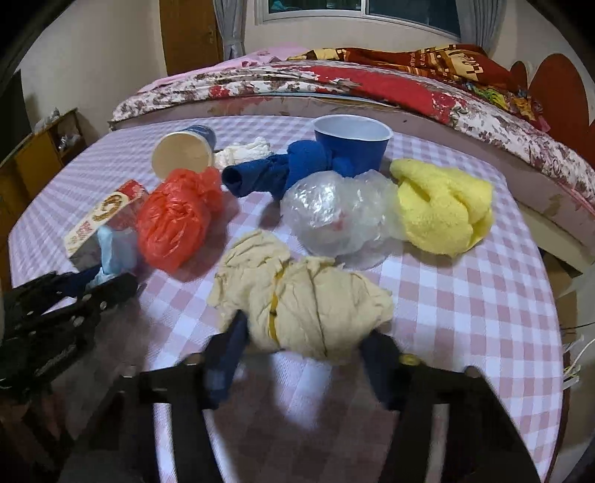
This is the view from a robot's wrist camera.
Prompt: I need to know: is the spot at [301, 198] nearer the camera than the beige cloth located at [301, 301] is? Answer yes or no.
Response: no

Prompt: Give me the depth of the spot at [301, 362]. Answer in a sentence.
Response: Along the camera's viewing axis, the spot at [301, 362] is 11.6 centimeters out.

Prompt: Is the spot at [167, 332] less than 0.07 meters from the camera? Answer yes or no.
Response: no

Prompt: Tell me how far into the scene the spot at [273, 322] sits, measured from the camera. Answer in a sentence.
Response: The spot at [273, 322] sits 10.3 centimeters from the camera.

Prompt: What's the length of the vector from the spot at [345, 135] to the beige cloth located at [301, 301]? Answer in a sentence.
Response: The spot at [345, 135] and the beige cloth located at [301, 301] sit about 22.1 centimeters from each other.

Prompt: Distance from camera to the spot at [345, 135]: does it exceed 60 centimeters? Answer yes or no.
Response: no

